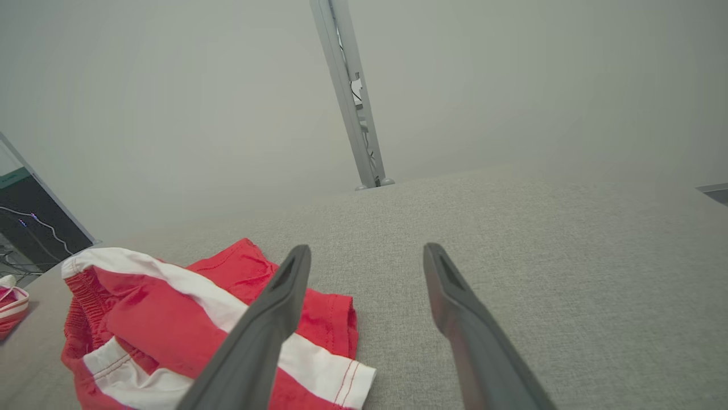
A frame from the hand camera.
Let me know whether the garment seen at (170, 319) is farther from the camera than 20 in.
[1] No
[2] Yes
1
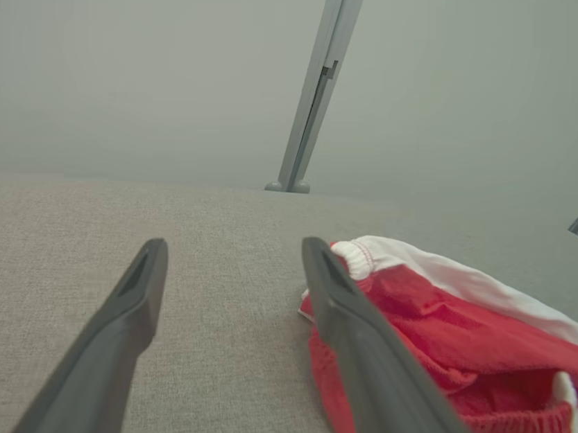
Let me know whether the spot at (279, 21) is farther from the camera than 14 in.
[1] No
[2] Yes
2
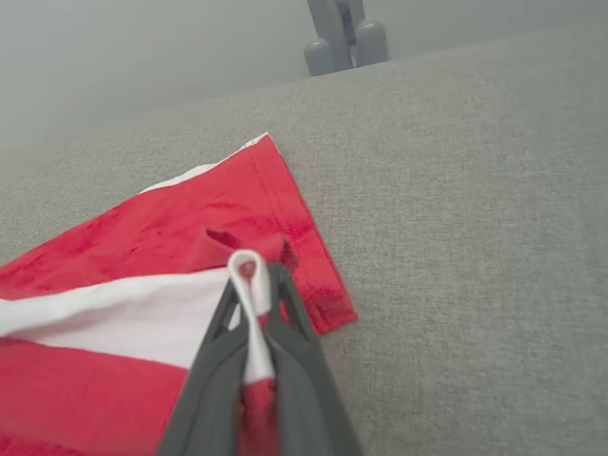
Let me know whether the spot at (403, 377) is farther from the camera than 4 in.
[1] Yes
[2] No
1
